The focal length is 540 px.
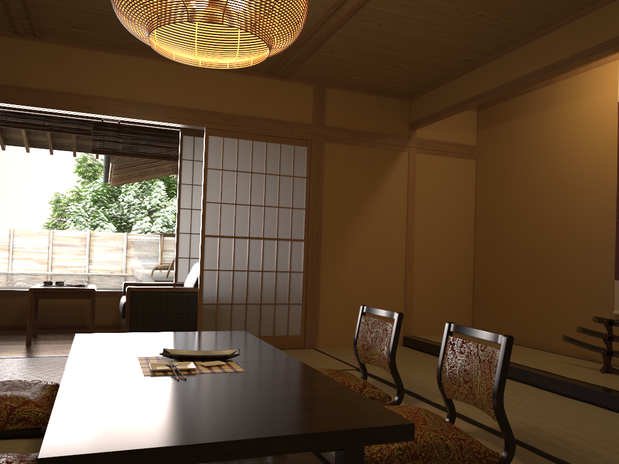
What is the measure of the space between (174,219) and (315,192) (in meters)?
13.6

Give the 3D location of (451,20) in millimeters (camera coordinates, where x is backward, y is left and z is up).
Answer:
(-3691, -976, 1529)

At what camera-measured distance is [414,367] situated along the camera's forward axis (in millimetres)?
4250

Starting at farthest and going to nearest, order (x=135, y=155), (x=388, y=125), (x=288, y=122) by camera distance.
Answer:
(x=135, y=155)
(x=388, y=125)
(x=288, y=122)

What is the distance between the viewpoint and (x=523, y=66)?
3950 mm

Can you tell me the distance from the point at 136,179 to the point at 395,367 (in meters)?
8.80

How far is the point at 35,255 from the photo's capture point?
1112 centimetres

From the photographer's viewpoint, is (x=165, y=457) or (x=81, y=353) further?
(x=81, y=353)

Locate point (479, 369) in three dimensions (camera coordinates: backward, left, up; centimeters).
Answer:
(-233, -74, -55)

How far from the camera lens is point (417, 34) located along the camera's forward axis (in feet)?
12.9

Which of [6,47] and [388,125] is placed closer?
[6,47]

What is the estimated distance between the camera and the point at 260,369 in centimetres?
226

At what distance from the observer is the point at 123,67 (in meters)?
4.42

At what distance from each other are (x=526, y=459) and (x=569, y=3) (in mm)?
2776

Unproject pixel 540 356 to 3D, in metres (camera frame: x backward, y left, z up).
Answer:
(-4.41, -1.90, -0.93)

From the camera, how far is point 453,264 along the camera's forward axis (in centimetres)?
557

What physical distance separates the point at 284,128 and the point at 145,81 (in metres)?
1.25

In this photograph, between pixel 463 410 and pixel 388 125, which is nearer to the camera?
pixel 463 410

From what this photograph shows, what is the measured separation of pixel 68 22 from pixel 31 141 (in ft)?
12.3

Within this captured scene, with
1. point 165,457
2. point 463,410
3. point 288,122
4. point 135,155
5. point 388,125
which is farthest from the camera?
point 135,155

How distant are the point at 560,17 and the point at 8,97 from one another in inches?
159

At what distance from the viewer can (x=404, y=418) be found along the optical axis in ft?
5.29

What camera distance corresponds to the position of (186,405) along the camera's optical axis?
5.51ft
